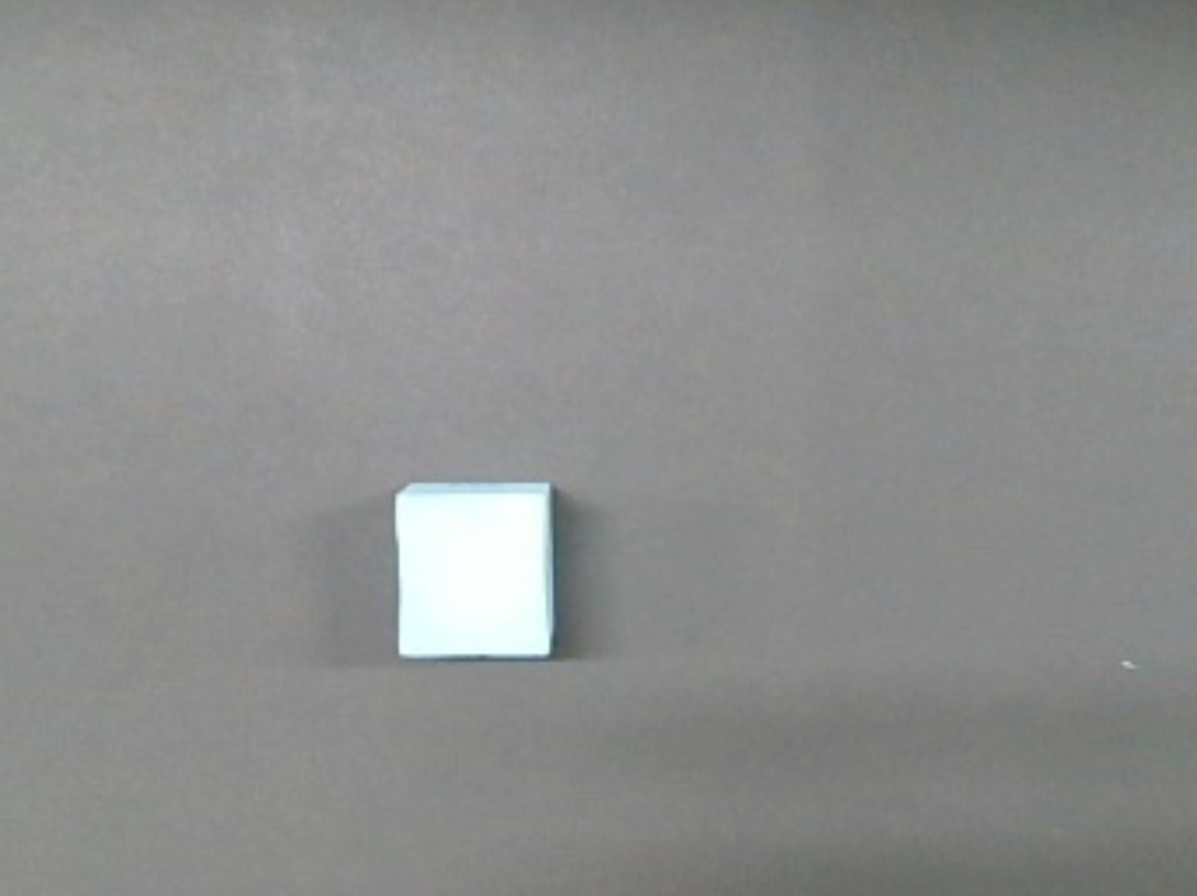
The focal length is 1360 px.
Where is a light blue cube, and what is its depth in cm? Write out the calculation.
Pixel: (474, 540)
Opposite edges: (474, 484), (474, 656)
Apparent size = 656 - 484 = 172 px
Actual size ≈ 6.9 cm
Depth = focal length * actual size / apparent size = 1360 * 6.9 / 172 = 54.6 cm
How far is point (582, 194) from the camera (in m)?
0.550
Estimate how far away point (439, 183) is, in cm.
55.0
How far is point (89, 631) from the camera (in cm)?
58.2
